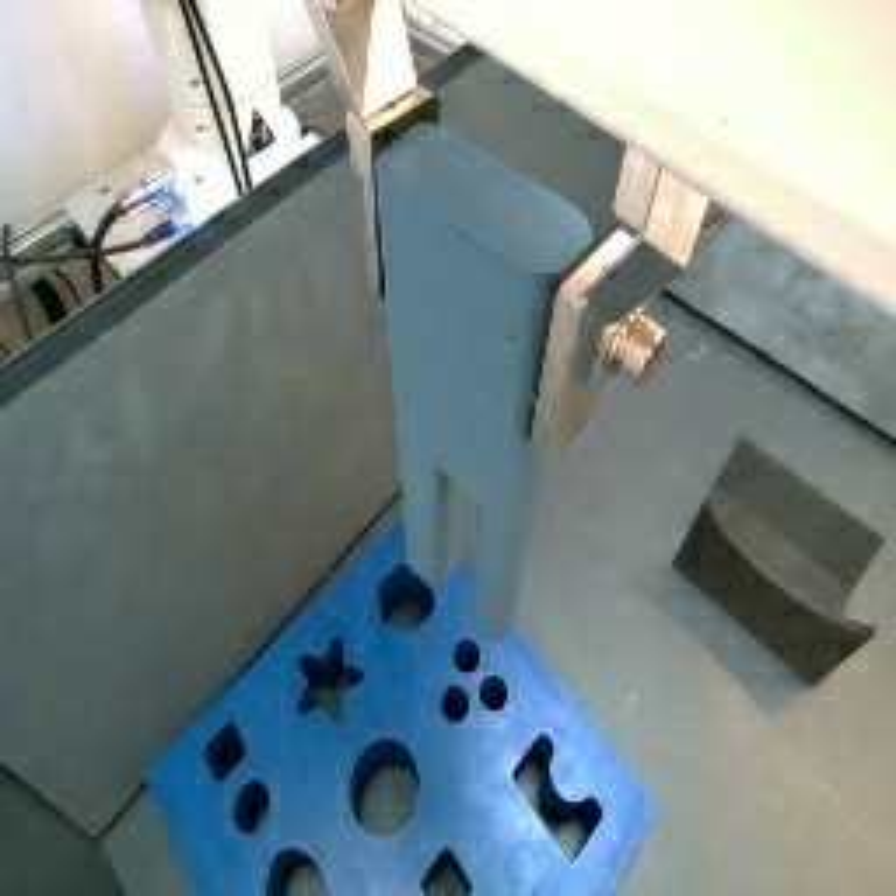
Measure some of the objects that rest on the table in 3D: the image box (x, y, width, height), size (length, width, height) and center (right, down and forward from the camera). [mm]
- dark gray curved block: [676, 438, 206, 244], [118, 110, 64], [268, 59, 442] mm

